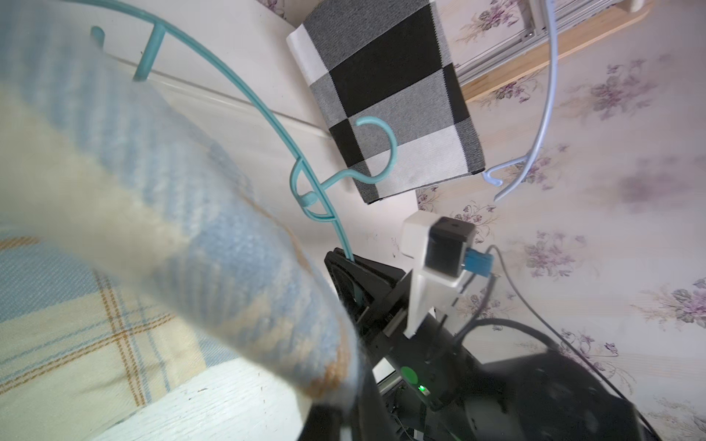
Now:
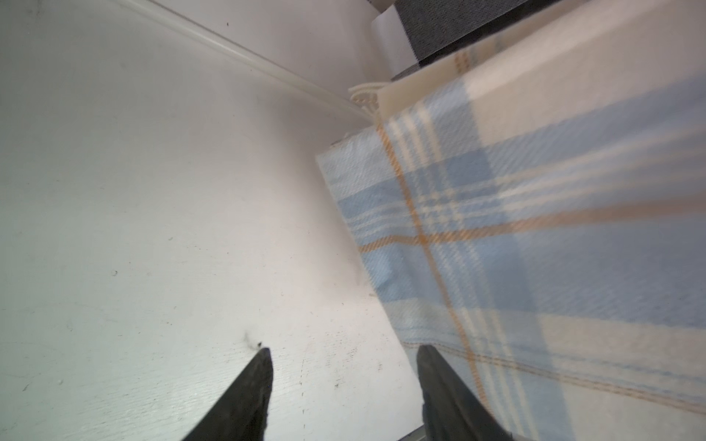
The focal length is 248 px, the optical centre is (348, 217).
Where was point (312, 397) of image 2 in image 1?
[268, 375]
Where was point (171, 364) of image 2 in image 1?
[125, 366]
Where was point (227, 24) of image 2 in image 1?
[140, 53]
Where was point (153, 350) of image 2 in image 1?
[105, 356]
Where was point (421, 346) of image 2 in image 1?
moved
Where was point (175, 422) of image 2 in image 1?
[136, 416]
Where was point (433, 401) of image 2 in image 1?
on the gripper
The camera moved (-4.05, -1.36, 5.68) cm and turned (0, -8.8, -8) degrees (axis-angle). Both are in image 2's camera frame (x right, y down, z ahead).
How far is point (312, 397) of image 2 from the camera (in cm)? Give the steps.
Same point in image 1: (268, 375)
Lens distortion: small, but non-square pixels can throw off triangulation
Depth ≈ 30.2 cm
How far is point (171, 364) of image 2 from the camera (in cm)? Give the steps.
Same point in image 1: (125, 366)
Lens distortion: small, but non-square pixels can throw off triangulation
Depth ≈ 22.0 cm
